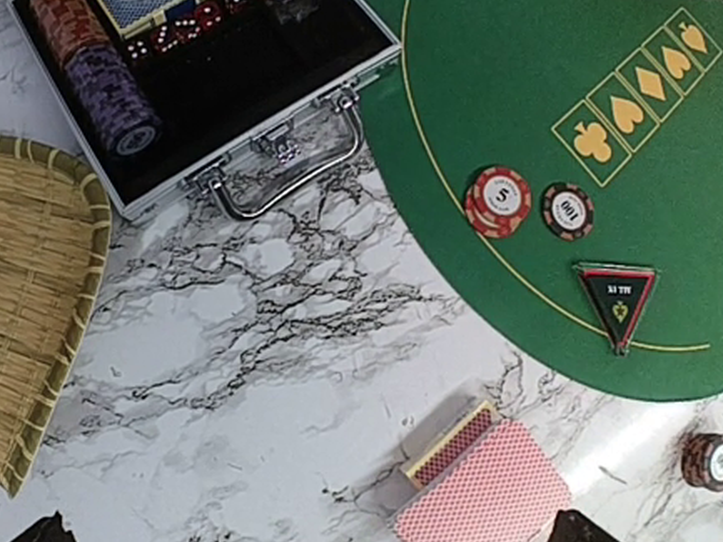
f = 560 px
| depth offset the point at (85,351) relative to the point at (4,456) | 45 mm |
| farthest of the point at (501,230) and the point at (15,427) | The point at (501,230) |
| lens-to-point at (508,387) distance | 343 mm |
